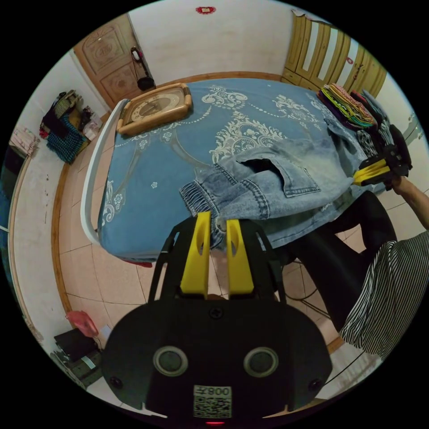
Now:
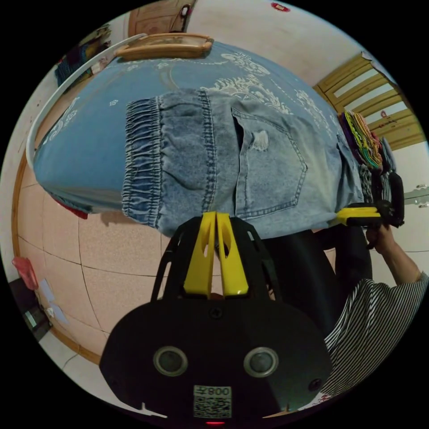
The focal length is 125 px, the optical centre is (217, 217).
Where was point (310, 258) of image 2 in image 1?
[325, 245]
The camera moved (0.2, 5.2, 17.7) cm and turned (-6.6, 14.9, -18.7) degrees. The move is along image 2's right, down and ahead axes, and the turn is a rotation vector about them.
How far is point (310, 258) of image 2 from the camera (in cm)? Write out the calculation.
Same point in image 1: (325, 245)
Lens distortion: too large to triangulate
Depth ≈ 25.4 cm
